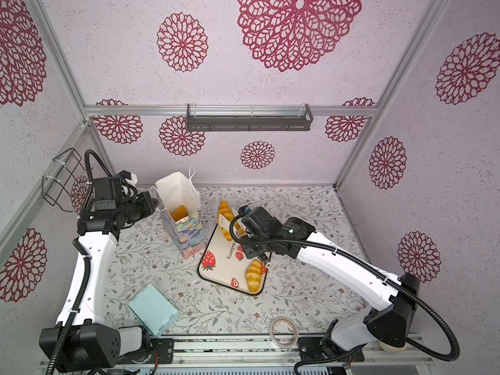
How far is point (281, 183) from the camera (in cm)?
129.1
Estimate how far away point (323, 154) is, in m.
1.146
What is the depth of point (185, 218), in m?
0.776
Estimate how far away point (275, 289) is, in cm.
89.4
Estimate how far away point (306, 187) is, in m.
1.241
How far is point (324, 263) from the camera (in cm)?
47.9
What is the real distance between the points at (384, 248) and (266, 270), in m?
0.499
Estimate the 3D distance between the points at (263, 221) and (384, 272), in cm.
25.7
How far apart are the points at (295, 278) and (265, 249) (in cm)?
41.3
